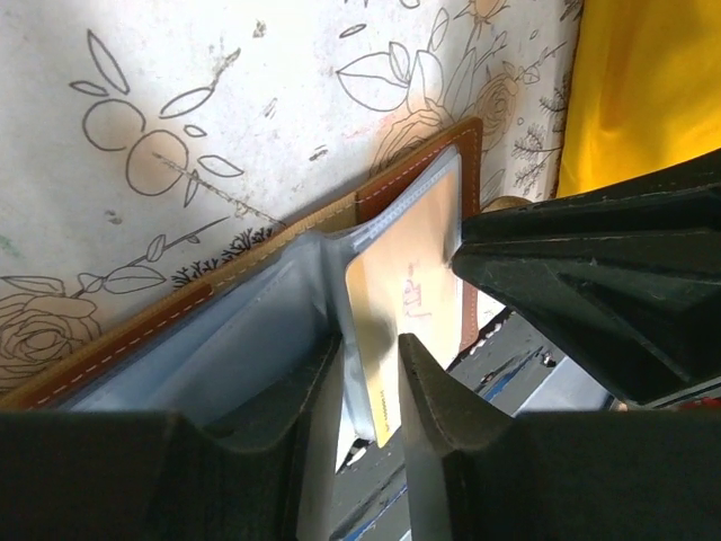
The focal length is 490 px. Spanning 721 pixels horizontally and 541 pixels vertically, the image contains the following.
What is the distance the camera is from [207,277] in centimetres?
11.1

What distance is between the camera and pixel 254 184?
0.11 metres

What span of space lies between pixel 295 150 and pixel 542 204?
0.09 meters

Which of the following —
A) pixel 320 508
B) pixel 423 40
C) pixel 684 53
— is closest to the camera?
pixel 320 508

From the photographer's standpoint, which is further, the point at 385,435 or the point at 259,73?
the point at 385,435

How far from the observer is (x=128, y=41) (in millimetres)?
80

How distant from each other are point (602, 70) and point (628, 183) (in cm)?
6.0

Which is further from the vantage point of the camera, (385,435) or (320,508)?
(385,435)

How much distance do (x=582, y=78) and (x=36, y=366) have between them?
19.5 cm

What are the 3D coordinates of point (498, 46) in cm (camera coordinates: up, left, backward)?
(6.9, -4.3, -14.8)

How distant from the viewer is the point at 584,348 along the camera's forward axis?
0.15 meters

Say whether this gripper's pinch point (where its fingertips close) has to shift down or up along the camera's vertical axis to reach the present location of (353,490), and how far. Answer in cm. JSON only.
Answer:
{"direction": "down", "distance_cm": 7.9}

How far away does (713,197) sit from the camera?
0.426 ft

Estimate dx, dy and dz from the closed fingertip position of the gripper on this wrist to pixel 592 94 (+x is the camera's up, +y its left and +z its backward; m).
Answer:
(0.089, -0.086, -0.035)

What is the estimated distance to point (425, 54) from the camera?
12.8 cm

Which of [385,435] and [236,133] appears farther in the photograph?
[385,435]

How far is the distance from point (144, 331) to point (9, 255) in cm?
3.0

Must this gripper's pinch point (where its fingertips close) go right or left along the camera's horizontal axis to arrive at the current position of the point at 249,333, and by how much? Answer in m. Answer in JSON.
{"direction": "left", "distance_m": 0.030}

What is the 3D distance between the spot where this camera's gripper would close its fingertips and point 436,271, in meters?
0.03

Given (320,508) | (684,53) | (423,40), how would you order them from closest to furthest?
(320,508)
(423,40)
(684,53)

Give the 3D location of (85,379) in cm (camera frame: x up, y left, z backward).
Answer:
(-2.2, 5.5, -9.8)

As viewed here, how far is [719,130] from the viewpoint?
0.562ft

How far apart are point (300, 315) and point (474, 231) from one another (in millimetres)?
71

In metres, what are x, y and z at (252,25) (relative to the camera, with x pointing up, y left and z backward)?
(0.046, 0.020, -0.092)

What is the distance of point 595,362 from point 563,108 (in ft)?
0.35

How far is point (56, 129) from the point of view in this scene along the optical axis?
3.08 inches

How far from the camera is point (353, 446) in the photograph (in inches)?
8.04
